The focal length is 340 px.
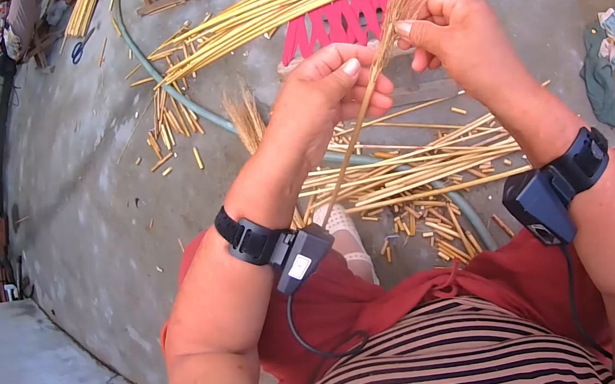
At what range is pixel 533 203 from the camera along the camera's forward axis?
194 mm

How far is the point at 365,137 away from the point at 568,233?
557 millimetres

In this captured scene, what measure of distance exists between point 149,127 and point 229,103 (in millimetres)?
393

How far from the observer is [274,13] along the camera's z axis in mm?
499

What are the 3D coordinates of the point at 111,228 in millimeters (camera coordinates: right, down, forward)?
(-720, 149, 1077)

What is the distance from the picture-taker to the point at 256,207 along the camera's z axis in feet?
0.918

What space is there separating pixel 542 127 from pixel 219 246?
0.277 m

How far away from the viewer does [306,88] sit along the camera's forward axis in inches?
10.46

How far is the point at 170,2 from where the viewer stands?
37.61 inches

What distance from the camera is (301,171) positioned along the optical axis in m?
0.289

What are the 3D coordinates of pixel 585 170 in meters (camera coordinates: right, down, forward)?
(0.195, -0.010, 0.177)

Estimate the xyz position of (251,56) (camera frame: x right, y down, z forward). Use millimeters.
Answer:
(-153, -353, 829)

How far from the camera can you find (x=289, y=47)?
1.577 ft

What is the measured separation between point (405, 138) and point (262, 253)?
52.2cm

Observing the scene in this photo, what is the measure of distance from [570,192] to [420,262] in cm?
53.6

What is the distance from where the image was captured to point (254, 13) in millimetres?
516

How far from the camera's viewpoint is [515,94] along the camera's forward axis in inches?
7.60

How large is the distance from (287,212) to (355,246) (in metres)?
0.416
